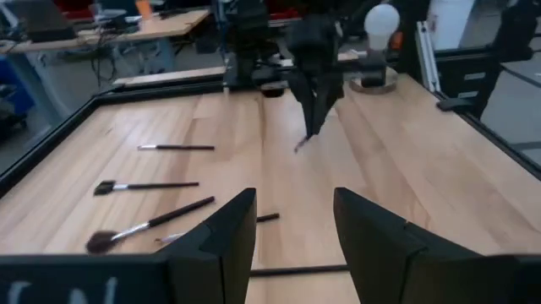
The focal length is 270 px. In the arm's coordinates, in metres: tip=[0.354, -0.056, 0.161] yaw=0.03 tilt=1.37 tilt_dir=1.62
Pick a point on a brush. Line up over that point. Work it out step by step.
Brush: pixel (302, 144)
Spot straight below the gripper: below the image
Gap right in the image ≈ 0.022 m
Gap up in the image ≈ 0.296 m
Image right, in the arm's axes = (cos(yaw), sin(yaw)) = (cos(0.03), sin(0.03)) = (1.000, 0.030)
Image up, in the arm's axes = (-sin(yaw), cos(yaw)) = (-0.030, 1.000)
Move = gap right · image right + gap up · image up = 0.022 · (1.000, 0.030) + 0.296 · (-0.030, 1.000) = (0.013, 0.297) m
Goal = tip + move = (0.354, -0.056) + (0.013, 0.297) = (0.367, 0.241) m
Length of the move = √(0.013² + 0.297²) = 0.297 m
Lined up already (within 0.02 m)? 0.297 ≥ 0.02, so no
